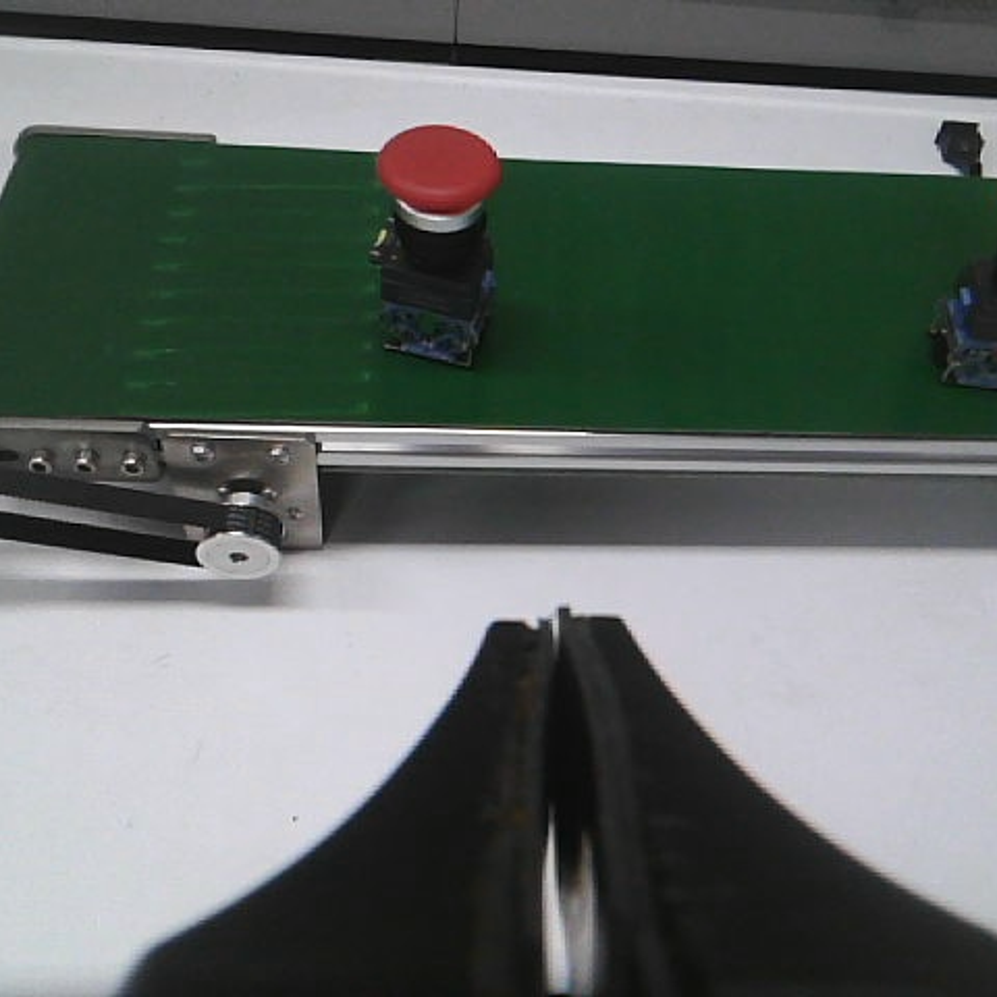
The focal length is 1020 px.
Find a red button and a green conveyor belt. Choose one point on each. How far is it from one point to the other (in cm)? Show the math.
Red button: at (435, 167), depth: about 30.8 cm
Green conveyor belt: at (185, 281), depth: about 37.4 cm
Gap across the image: about 10.1 cm
Depth gap = 37.4 - 30.8 = 6.6 cm
Total distance = sqrt(gap across the image^2 + depth gap^2) = sqrt(10.1^2 + 6.6^2) = 12.1 cm
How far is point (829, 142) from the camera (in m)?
0.587
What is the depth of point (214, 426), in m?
0.335
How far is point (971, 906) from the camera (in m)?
0.334
